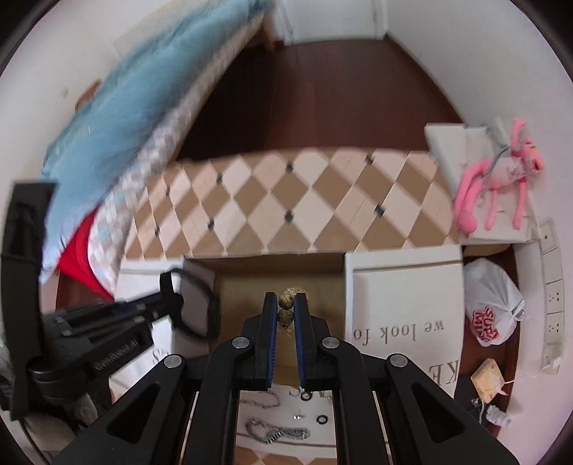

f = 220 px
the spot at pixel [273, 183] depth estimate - 323 millimeters
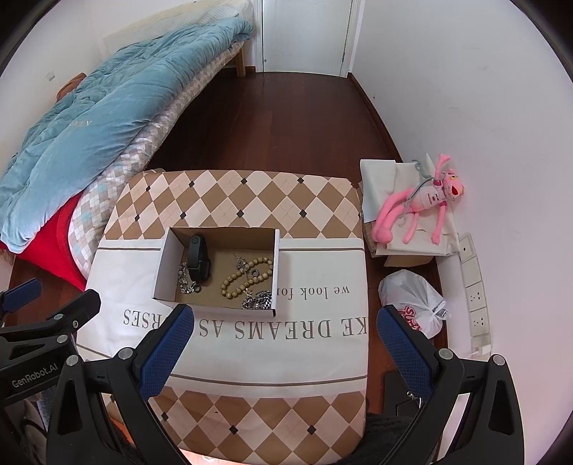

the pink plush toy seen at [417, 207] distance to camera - 724 millimeters
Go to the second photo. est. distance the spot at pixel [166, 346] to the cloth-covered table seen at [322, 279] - 313 millimeters
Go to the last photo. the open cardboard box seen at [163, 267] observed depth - 305 millimeters
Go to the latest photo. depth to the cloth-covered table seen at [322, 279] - 368 millimeters
